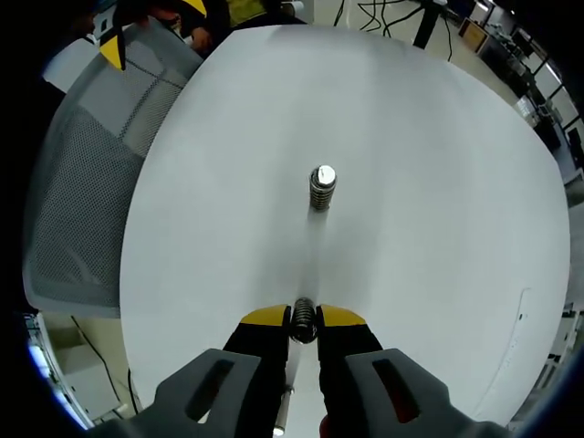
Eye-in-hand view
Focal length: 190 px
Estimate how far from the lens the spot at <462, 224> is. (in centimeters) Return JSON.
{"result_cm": 14.9}
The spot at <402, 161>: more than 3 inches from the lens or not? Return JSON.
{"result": true}
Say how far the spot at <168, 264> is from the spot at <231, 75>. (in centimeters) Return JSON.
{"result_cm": 25.3}
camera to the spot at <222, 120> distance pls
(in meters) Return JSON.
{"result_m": 0.182}
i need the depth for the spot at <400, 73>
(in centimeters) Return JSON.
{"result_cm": 18.9}
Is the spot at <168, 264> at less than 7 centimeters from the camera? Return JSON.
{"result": false}
